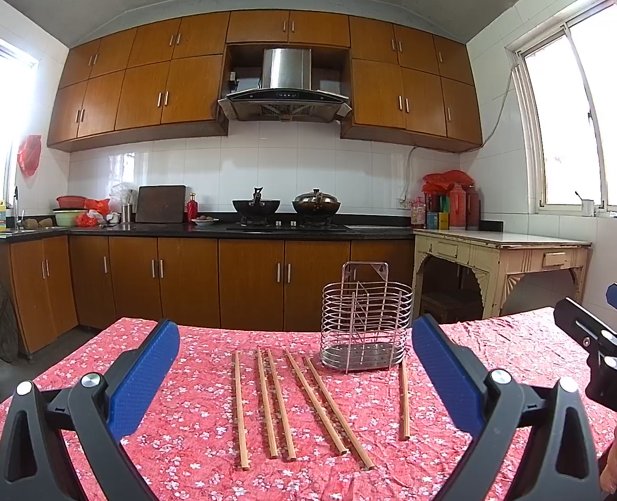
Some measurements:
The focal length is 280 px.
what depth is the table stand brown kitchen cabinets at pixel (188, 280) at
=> around 147 centimetres
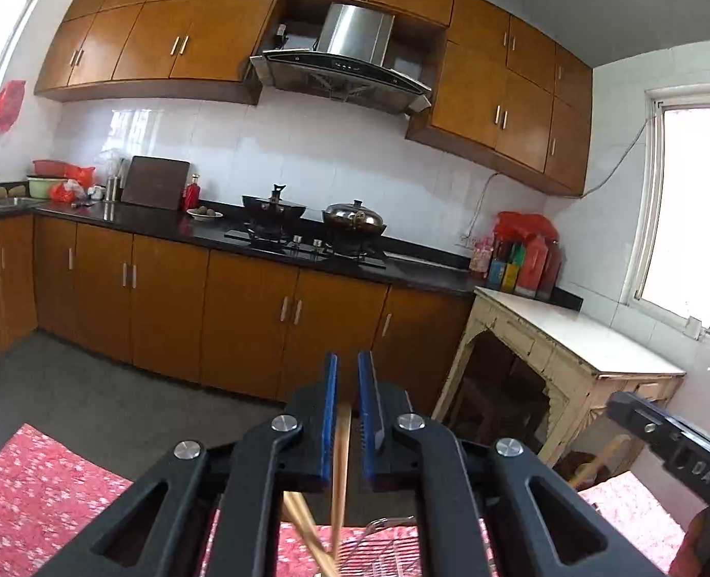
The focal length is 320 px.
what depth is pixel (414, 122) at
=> around 150 centimetres
